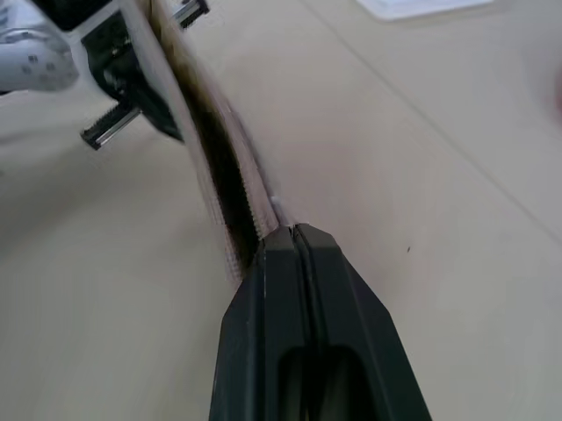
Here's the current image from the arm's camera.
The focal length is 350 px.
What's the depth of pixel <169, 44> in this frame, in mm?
Approx. 122 mm.
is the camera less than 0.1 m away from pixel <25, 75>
No.
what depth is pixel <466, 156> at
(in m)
Approx. 0.317 m.
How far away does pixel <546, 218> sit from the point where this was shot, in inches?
Approx. 10.7 in.
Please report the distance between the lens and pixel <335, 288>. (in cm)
Approx. 6.6 cm.
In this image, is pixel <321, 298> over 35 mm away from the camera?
Yes.
